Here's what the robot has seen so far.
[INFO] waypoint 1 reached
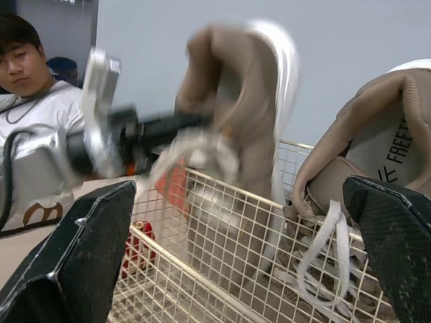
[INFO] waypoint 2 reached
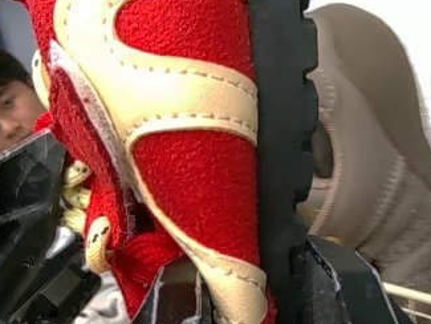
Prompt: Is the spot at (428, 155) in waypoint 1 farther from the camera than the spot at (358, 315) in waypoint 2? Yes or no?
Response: Yes.

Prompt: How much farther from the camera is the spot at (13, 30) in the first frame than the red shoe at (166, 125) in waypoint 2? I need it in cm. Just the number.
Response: 78.8

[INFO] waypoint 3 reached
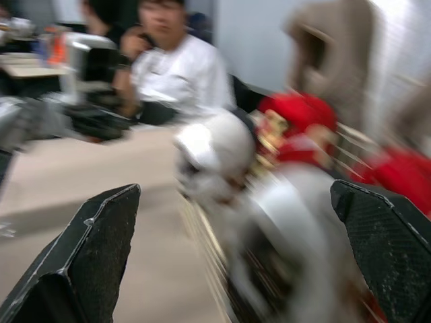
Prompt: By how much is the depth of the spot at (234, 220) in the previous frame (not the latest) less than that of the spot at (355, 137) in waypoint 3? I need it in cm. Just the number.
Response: 14.4

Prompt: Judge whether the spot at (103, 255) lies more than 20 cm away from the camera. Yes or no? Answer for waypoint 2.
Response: No.

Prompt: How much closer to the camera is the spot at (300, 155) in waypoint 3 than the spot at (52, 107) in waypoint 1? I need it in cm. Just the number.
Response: 69.6

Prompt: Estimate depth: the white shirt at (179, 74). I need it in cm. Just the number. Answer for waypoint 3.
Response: 98.5

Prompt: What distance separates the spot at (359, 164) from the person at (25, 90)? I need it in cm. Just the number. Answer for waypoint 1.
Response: 104.2

